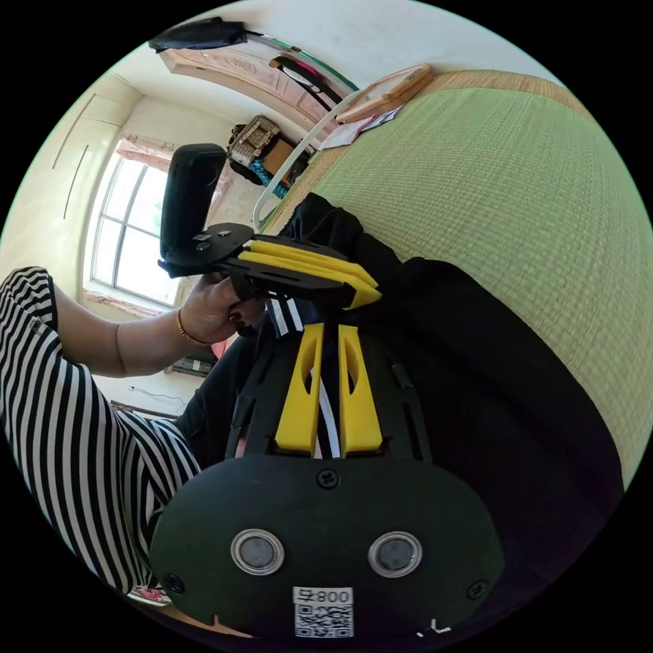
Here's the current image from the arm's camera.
### Estimate the distance from the camera to pixel (468, 292). I need it in cm. Tell me briefly.
I'd say 15.5 cm.

### Estimate the distance from the camera to pixel (252, 273). I need it in cm. Tell me briefly.
I'd say 11.9 cm.

### Estimate the distance from the camera to pixel (285, 277). I need it in cm. Tell me briefly.
I'd say 12.4 cm.

